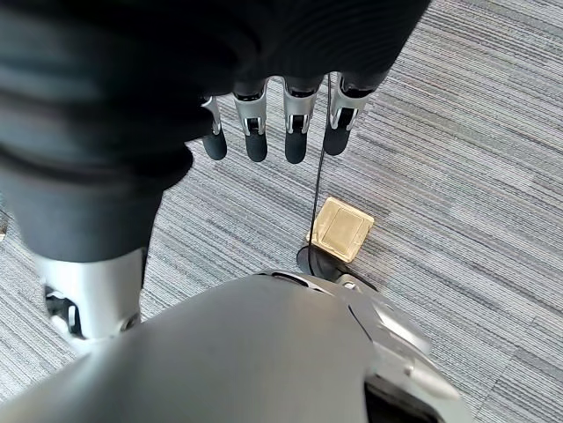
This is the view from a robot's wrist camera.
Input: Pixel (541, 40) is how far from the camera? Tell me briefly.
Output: Close to 507 millimeters.
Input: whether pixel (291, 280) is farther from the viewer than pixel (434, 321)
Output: no
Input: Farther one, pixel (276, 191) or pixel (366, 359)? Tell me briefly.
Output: Probably pixel (276, 191).
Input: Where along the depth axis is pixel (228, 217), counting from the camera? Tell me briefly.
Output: Roughly 599 millimeters from the viewpoint.
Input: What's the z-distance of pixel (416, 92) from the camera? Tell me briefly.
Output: Somewhere near 542 millimeters.
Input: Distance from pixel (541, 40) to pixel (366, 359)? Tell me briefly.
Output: Best guess: 738 millimeters.
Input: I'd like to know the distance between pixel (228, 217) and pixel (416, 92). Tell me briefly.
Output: Looks like 450 millimeters.
